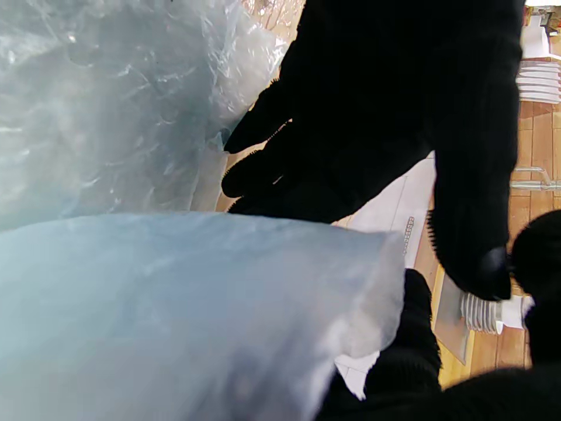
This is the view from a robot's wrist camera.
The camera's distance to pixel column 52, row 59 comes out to 12.1 centimeters.
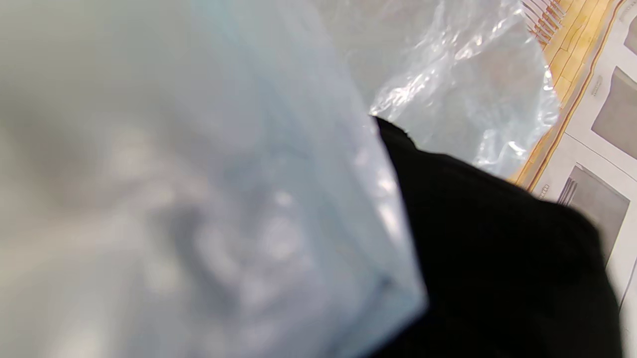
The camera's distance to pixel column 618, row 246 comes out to 42.0 centimeters.
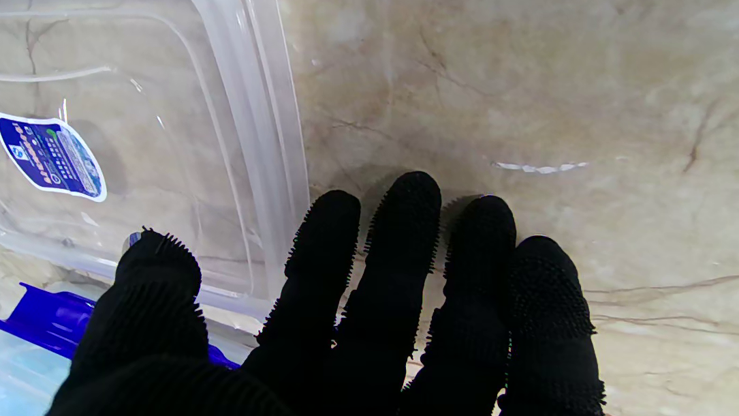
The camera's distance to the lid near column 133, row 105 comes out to 13.2 centimeters.
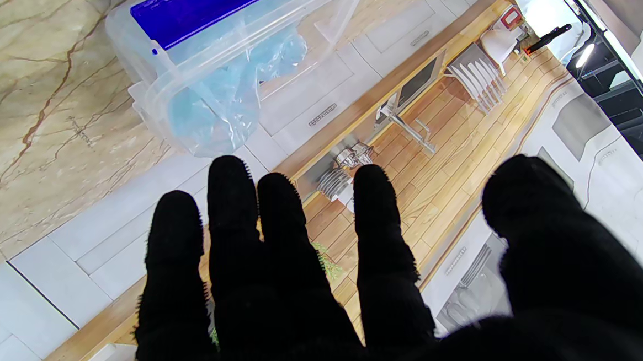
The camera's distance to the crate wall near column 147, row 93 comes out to 17.8 centimeters.
